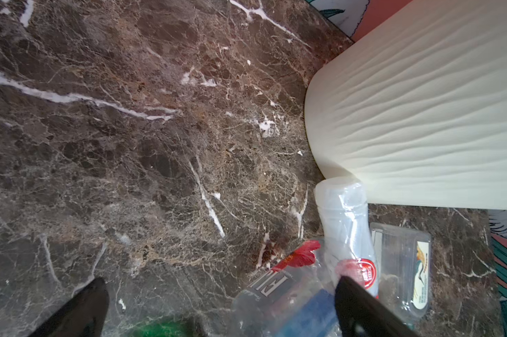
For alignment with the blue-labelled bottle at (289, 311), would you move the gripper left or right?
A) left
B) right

B)

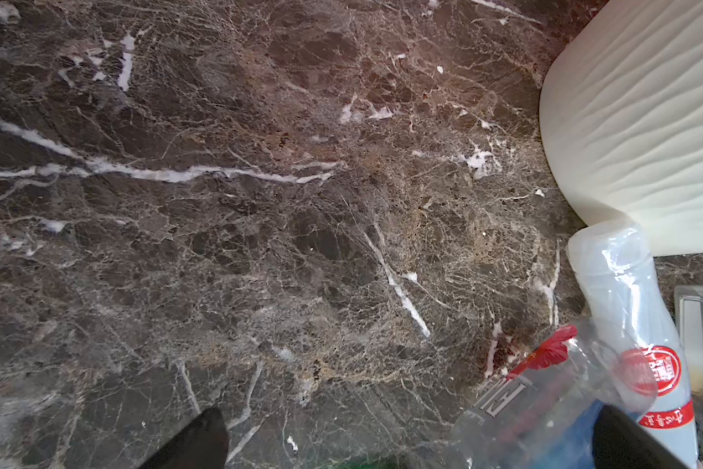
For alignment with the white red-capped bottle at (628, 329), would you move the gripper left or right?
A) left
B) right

B)

